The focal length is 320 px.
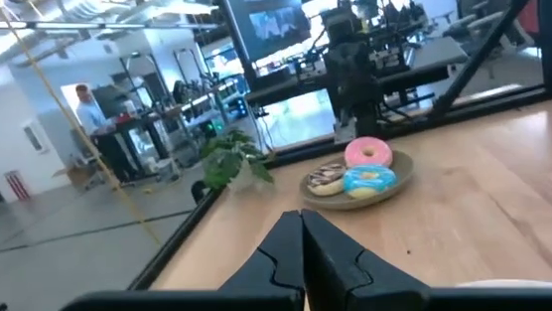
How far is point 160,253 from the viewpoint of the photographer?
550 millimetres

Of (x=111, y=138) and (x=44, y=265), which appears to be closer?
(x=44, y=265)

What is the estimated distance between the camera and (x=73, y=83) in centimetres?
441.3

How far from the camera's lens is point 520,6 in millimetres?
599

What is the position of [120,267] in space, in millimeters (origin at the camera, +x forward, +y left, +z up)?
(2276, 1131, -816)

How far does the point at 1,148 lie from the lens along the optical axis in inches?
175.57

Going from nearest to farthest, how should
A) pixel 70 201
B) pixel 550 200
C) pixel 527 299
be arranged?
pixel 527 299, pixel 550 200, pixel 70 201

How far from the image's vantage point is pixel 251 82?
125.0cm

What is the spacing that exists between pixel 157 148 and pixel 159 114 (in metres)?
0.45

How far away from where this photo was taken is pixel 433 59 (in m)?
1.11

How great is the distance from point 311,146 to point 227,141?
0.21 metres

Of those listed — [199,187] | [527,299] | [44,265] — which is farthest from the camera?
[44,265]

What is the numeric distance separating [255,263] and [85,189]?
5.49m

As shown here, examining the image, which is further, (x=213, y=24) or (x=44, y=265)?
(x=213, y=24)

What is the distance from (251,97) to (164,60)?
3937mm

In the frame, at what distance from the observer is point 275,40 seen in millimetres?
1364

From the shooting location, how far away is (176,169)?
3976mm

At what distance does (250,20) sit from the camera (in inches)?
49.17

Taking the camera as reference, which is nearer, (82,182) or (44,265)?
(44,265)

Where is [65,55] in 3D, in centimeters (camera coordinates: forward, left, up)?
(434.6, 291.7, 138.7)

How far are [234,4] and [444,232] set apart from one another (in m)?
1.08

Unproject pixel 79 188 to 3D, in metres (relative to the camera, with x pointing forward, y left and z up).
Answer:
(4.757, 2.982, -0.497)

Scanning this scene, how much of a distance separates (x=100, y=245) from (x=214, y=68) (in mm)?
2909
